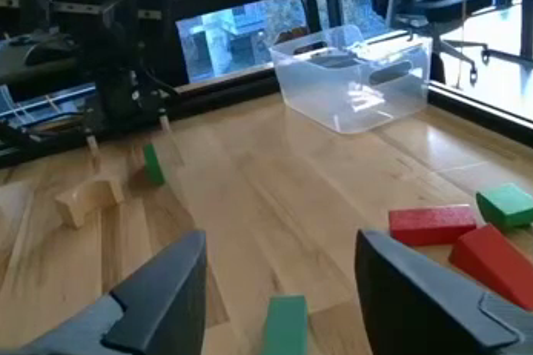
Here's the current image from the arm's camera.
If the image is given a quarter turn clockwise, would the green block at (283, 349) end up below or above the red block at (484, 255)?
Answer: Above
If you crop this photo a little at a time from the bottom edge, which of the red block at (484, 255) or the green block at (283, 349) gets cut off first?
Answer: The green block
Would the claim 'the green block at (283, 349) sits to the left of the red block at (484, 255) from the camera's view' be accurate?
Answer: Yes
